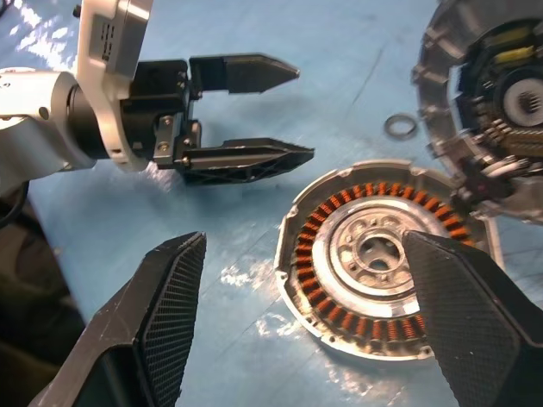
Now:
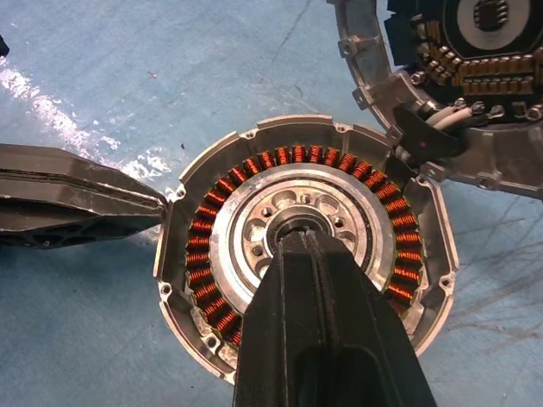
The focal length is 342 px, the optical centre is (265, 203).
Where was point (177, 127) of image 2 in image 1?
hidden
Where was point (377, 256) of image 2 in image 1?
hidden
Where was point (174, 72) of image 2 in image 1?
[266, 128]
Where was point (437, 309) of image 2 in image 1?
hidden
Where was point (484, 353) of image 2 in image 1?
hidden
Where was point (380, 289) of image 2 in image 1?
hidden
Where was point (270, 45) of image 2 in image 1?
[342, 103]
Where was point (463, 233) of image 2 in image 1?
[513, 254]
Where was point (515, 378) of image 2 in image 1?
out of view
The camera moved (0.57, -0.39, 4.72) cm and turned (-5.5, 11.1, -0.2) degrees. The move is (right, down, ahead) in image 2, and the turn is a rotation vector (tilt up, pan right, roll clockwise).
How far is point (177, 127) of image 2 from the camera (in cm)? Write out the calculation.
In image 1: hidden, so can't triangulate
Estimated depth ≈ 18.2 cm
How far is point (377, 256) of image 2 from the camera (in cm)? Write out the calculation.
In image 1: hidden, so can't triangulate
Estimated depth ≈ 10.9 cm
